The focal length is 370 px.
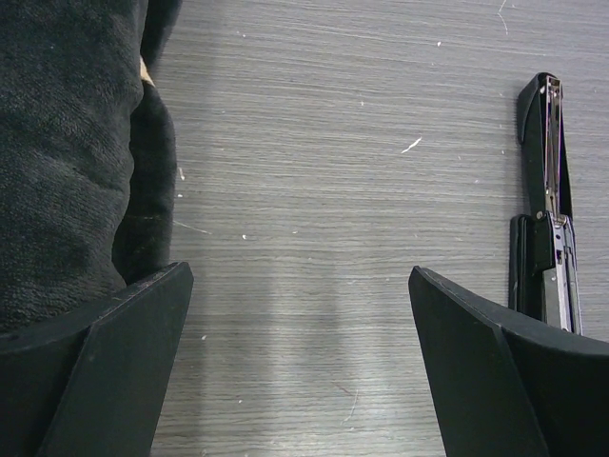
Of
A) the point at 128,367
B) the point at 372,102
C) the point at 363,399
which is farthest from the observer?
the point at 372,102

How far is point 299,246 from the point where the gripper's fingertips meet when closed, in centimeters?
12.0

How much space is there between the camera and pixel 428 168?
1.005 ft

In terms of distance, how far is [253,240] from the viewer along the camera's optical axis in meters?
0.265

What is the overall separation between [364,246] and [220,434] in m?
0.155

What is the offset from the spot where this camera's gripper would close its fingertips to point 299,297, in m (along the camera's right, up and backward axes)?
(-0.002, -0.029, -0.107)

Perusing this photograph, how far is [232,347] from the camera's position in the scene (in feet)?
0.786

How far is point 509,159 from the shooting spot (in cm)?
32.1

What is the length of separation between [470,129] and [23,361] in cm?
34.7

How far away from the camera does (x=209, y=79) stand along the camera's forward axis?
306mm

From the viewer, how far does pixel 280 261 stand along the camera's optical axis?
263 millimetres

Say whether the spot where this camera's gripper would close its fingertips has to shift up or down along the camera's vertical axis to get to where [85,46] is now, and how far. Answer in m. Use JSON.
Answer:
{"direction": "up", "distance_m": 0.099}

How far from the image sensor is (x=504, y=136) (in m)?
0.329

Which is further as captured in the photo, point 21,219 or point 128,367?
point 21,219

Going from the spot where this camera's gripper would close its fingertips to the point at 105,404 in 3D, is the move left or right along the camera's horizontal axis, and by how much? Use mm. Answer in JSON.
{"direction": "left", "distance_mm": 44}

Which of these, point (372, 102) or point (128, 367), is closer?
point (128, 367)

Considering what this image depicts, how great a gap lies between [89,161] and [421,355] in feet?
0.747

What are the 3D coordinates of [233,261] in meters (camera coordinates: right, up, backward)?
(-0.049, -0.022, -0.258)

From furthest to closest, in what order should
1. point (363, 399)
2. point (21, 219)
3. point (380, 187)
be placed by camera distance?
point (380, 187), point (363, 399), point (21, 219)

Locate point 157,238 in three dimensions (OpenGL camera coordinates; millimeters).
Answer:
(-96, -5, -243)

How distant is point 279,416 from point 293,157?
0.183 m

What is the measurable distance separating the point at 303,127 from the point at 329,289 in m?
0.134

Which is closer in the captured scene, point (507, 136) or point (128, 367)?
point (128, 367)

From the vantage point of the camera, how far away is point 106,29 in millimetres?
178

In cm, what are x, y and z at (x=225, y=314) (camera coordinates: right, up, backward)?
(-5.2, -5.6, -24.6)

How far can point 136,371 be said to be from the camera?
0.333ft

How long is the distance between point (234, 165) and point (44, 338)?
0.221 m
